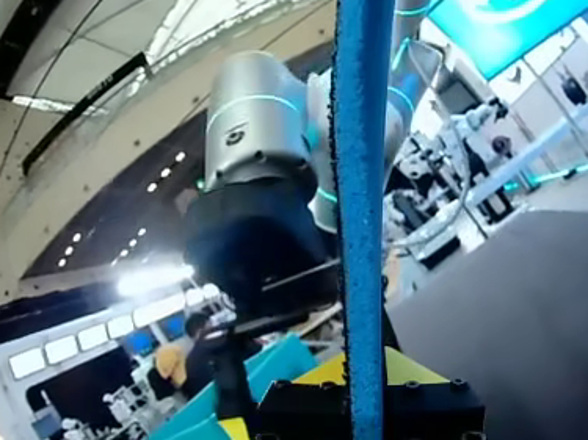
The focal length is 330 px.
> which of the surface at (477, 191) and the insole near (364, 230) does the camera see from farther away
surface at (477, 191)
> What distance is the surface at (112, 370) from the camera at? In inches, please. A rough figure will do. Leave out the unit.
195
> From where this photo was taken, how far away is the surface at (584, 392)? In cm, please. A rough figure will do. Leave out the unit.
16
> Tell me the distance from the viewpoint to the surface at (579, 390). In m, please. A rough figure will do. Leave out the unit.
0.17
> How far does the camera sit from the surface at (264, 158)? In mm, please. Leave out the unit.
245
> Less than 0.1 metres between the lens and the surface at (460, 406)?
Yes
